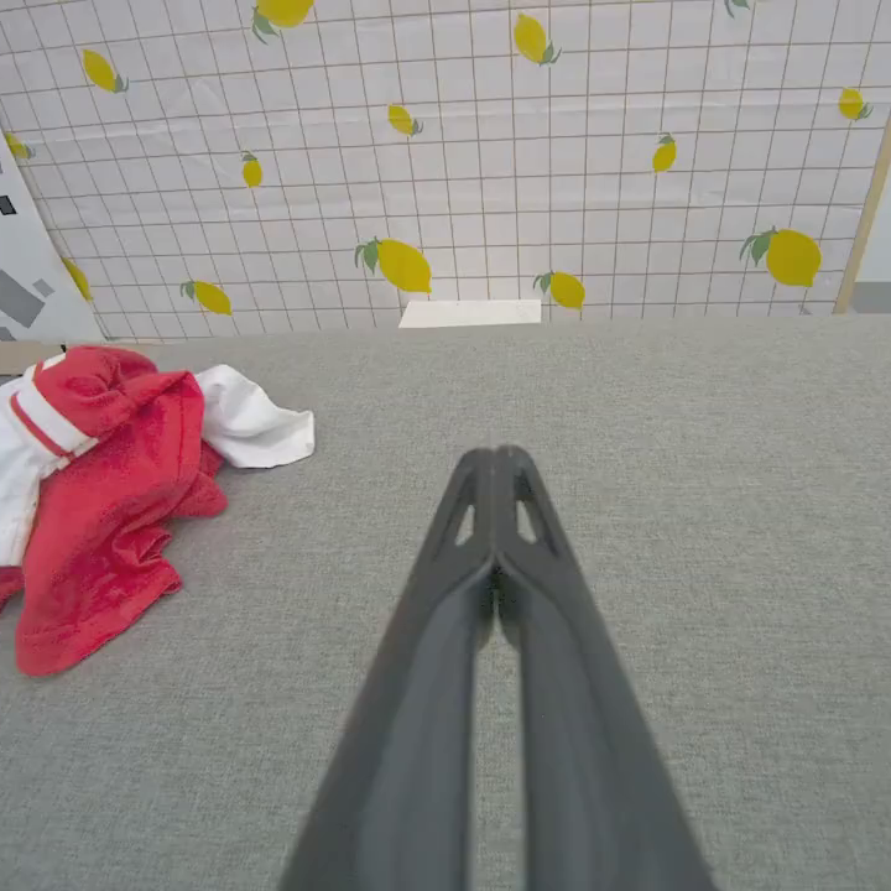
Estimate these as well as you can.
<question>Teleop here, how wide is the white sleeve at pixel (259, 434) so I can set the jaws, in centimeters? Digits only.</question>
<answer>4</answer>
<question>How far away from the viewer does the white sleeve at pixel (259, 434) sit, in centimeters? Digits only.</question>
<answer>33</answer>
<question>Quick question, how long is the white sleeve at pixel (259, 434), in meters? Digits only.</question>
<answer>0.06</answer>
